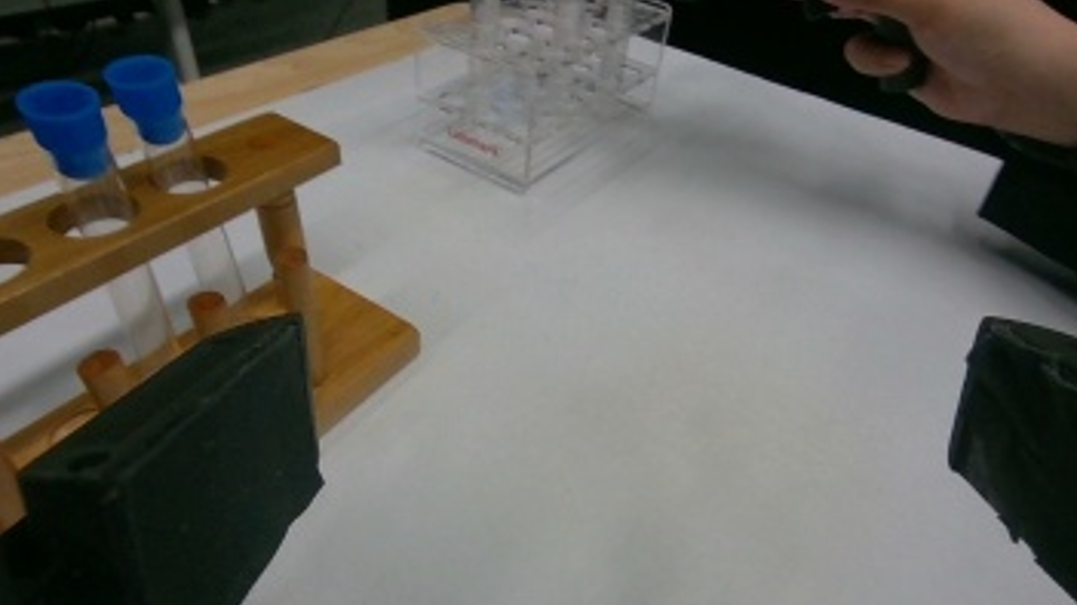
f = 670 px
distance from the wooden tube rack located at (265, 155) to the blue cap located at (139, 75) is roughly 4 centimetres
